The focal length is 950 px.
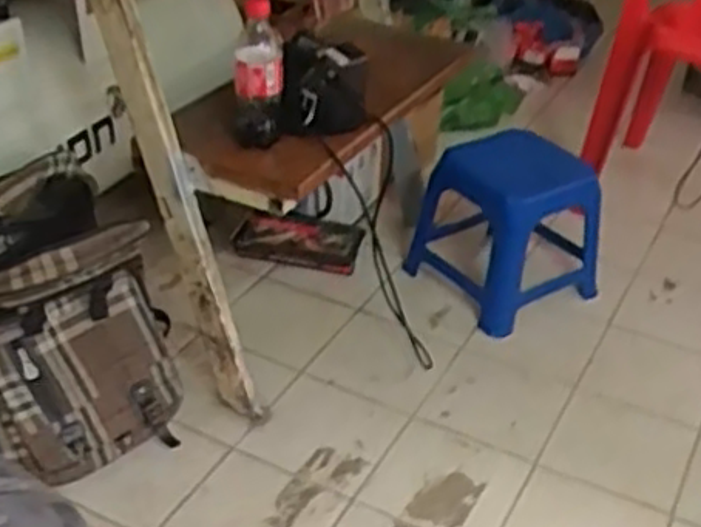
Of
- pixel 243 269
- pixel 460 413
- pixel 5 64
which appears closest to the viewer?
pixel 5 64

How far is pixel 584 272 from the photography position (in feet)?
5.498

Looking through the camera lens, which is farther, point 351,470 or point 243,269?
point 243,269

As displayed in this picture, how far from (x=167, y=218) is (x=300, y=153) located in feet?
0.622

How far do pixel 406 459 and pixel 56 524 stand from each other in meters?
0.499

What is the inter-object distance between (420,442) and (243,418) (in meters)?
0.260

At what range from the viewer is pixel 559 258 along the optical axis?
1.725 m

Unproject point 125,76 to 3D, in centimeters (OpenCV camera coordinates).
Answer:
(-27.4, -22.7, 116.9)

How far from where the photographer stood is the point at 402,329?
5.041 feet

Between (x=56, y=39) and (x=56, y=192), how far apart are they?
276mm

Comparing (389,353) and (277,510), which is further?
(389,353)

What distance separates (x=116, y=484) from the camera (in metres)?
1.234

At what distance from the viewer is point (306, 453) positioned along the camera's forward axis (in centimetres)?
133.7

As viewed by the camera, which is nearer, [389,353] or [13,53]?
[13,53]

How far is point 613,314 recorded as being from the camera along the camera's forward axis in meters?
1.641

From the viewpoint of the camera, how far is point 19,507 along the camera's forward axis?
104.2 centimetres

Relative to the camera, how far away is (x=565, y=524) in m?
1.265

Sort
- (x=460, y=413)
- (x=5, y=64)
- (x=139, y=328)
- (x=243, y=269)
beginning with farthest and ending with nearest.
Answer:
(x=243, y=269), (x=460, y=413), (x=139, y=328), (x=5, y=64)

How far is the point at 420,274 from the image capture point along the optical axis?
1681 millimetres

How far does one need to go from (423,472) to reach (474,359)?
26.0 cm

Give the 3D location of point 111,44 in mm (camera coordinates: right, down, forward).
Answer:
(-284, -260, 1143)

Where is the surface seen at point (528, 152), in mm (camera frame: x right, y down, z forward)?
(293, -182, 1572)

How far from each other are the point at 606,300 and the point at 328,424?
581 millimetres
